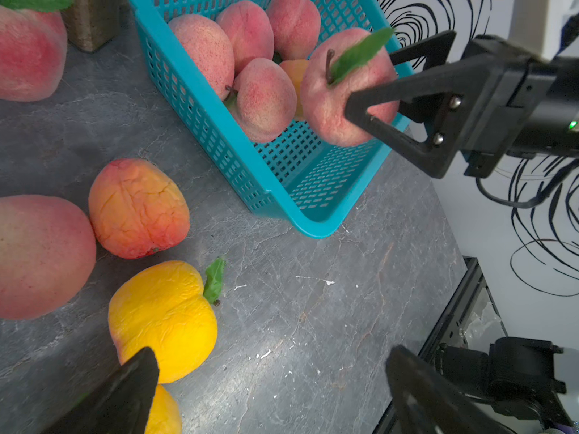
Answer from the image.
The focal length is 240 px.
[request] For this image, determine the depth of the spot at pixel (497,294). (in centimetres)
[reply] 63 centimetres.
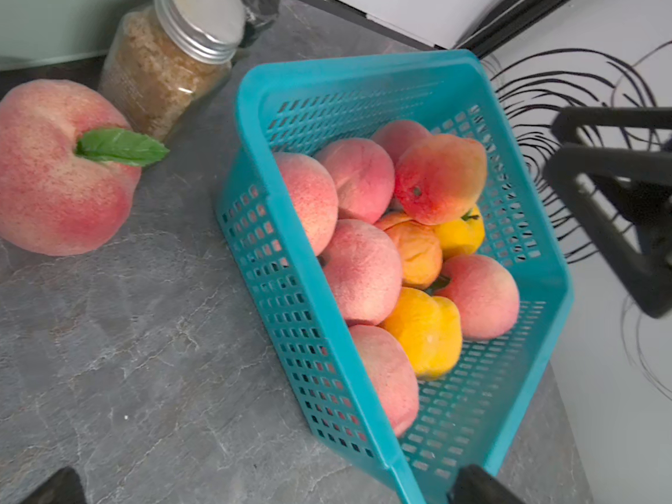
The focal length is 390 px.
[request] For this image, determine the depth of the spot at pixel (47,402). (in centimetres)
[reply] 18 centimetres.
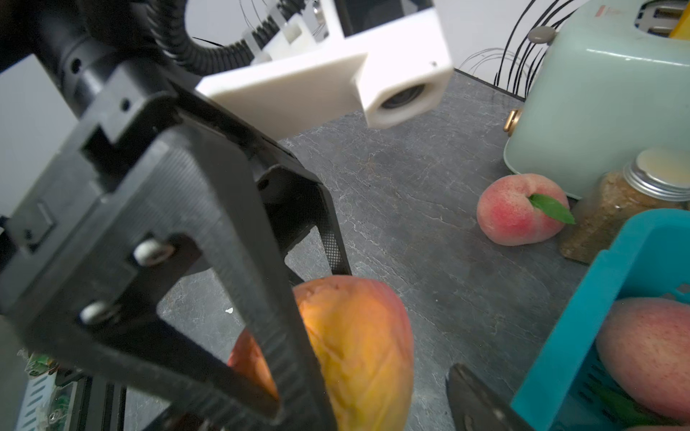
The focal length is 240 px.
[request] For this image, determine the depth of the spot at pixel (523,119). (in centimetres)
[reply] 29 centimetres.
